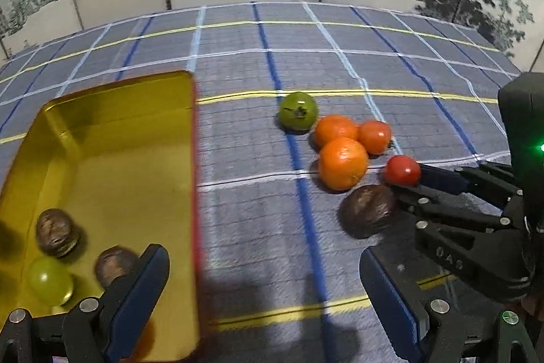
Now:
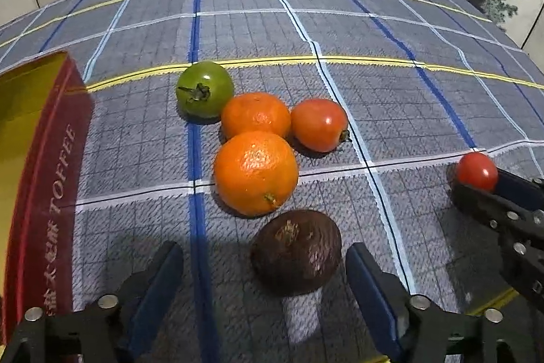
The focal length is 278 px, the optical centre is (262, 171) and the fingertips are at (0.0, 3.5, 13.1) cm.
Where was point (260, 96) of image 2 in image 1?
[339, 117]
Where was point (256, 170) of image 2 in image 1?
[348, 159]
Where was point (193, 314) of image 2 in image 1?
[306, 252]
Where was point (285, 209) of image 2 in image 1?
[358, 186]
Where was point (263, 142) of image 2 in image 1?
[351, 143]
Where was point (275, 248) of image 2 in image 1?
[359, 204]
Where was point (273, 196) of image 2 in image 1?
[355, 176]
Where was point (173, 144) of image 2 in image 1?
[278, 146]
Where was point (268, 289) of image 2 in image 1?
[352, 235]
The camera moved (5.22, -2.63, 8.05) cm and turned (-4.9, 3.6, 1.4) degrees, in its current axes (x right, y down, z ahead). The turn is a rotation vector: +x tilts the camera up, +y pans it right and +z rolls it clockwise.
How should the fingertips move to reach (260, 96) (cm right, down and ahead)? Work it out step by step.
Match in image 1: (339, 117)
Lens distortion: too large to triangulate
Estimated depth ≈ 15.2 cm
Right of the camera = (x - centre x) * depth / focal length = (260 - 262) * 15.2 / 278 = -0.1 cm
Down from the camera = (y - centre y) * depth / focal length = (96 - 171) * 15.2 / 278 = -4.1 cm
Offset = (right, down, depth) - fingertips = (-0.1, -4.1, 15.2) - (0.0, 3.5, 13.1) = (-0.1, -7.6, 2.1) cm
If I closed now, would that point be between the fingertips? no
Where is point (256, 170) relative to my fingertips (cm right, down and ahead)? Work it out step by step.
Match in image 1: (348, 159)
Lens distortion: small
Without the rotation = (348, 159) rotated by (4.9, -3.6, -1.4) degrees = (329, 134)
Parallax in x = 329 - 256 = 73 px
Pixels from centre = 329 - 262 = 67 px
Depth = (focal length * move right - pixels from centre * move ahead) / parallax = (278 * 5.22 - 67 * 8.05) / 73 = (1451.16 - 539.35) / 73 = 911.81 / 73 = 12.5 cm
Right of the camera = (x - centre x) * depth / focal length = (256 - 262) * 12.5 / 278 = -0.3 cm
Down from the camera = (y - centre y) * depth / focal length = (170 - 171) * 12.5 / 278 = 0.0 cm
Offset = (right, down, depth) - fingertips = (-0.3, 0.0, 12.5) - (0.0, 3.5, 13.1) = (-0.3, -3.5, -0.6) cm
If I closed now, would that point be between the fingertips? no
